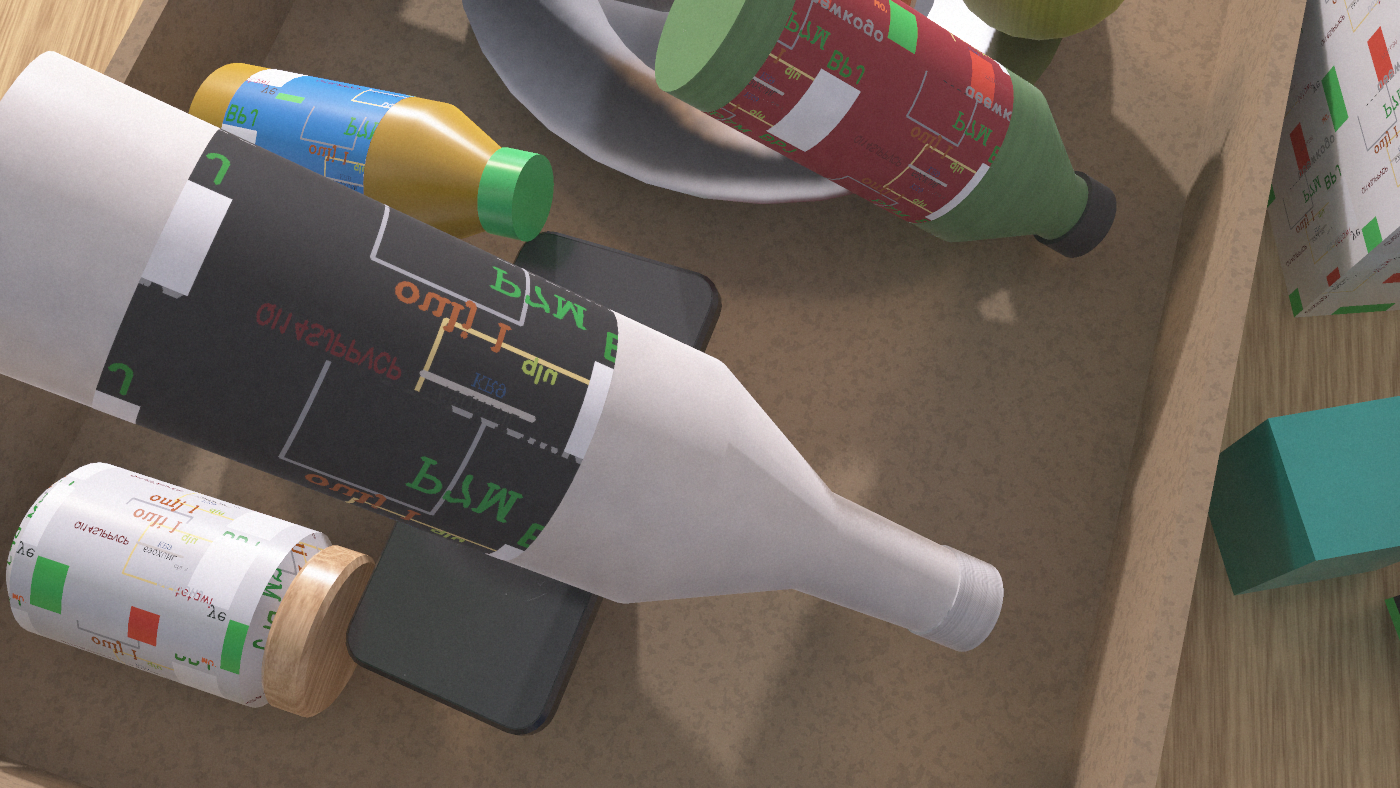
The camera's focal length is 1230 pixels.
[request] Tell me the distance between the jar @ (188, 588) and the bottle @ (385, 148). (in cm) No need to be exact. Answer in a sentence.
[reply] My estimate is 15 centimeters.
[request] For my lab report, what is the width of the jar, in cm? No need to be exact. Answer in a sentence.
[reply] It's about 6 centimeters across.
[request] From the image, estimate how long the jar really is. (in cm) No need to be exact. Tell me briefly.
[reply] Roughly 11 centimeters.
